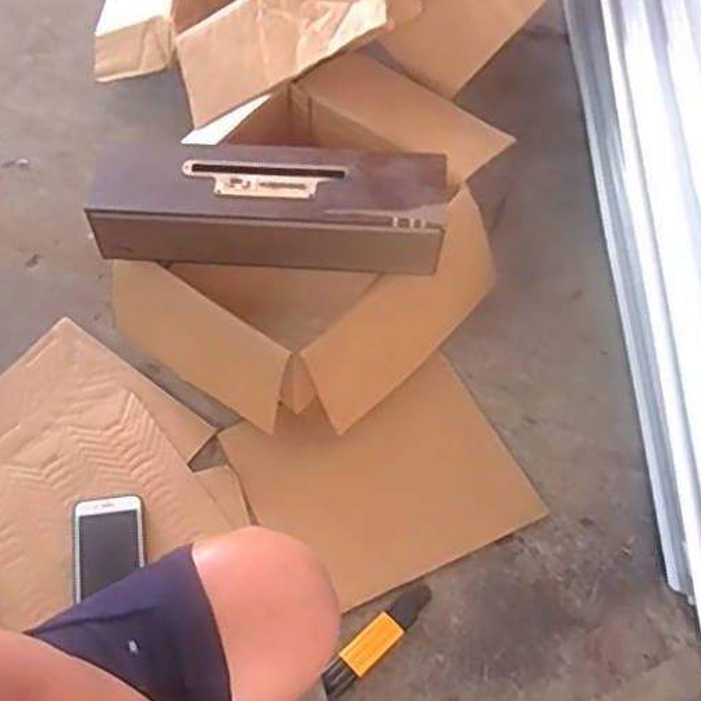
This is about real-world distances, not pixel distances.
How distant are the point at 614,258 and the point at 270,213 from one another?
0.409 meters

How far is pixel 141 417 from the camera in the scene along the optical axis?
0.931 m

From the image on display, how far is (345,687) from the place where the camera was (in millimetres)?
791

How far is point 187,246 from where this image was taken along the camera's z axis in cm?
86.9

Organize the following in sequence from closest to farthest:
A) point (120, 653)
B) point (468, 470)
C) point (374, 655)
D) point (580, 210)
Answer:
1. point (120, 653)
2. point (374, 655)
3. point (468, 470)
4. point (580, 210)

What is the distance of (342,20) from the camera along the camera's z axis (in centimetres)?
98.7

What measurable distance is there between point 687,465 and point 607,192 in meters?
0.394

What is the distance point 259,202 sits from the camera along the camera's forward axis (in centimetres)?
84.1

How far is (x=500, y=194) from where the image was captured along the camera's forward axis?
1.142 metres

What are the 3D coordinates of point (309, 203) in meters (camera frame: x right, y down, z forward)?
(-0.046, -0.151, 0.843)

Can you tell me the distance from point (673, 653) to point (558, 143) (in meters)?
0.703

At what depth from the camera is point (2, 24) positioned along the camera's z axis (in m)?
1.278

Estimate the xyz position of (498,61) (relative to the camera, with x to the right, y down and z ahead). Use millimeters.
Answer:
(218, -432, 1270)

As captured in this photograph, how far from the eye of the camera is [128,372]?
968 mm

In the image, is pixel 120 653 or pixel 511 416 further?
pixel 511 416

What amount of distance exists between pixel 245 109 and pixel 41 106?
1.243ft

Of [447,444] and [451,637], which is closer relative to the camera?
[451,637]

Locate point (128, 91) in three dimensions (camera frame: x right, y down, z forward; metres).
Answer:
(-0.332, -0.382, 1.182)

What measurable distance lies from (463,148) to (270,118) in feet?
0.829

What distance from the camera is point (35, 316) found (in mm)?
1004

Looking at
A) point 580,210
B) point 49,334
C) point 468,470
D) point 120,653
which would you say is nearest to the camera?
point 120,653

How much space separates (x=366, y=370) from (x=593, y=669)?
0.396m
